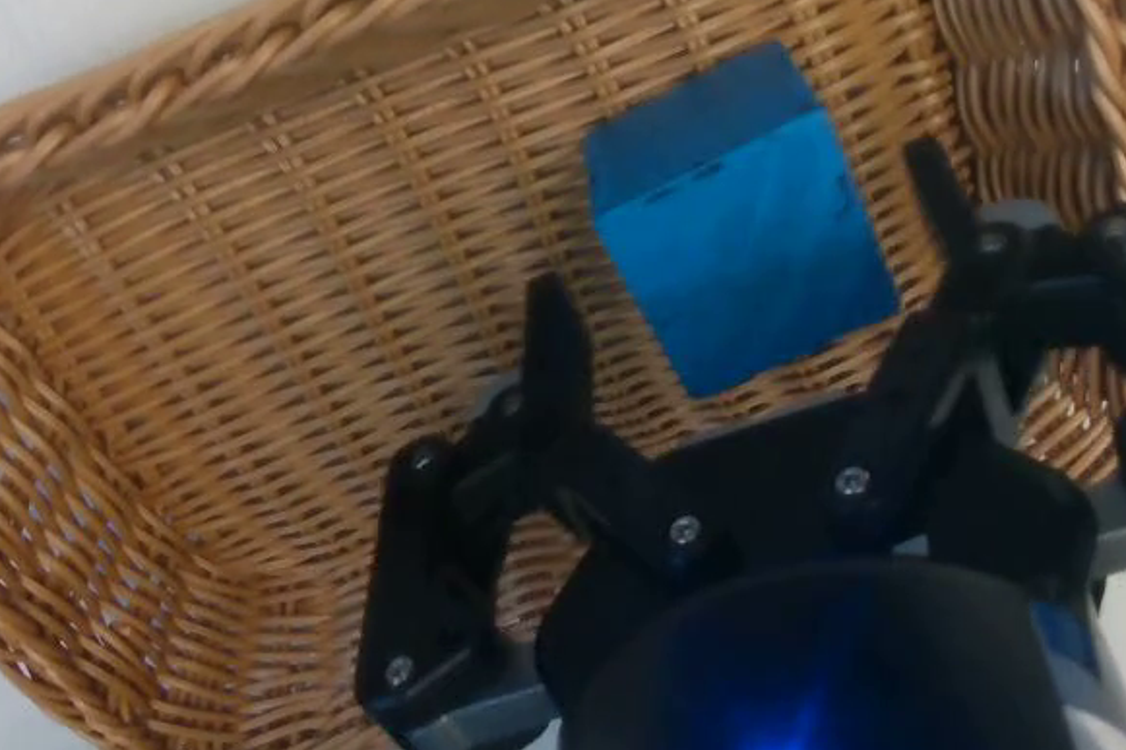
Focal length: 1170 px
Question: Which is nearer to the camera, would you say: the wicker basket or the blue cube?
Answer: The blue cube is nearer.

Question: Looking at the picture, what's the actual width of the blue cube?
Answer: About 5.0 centimetres across.

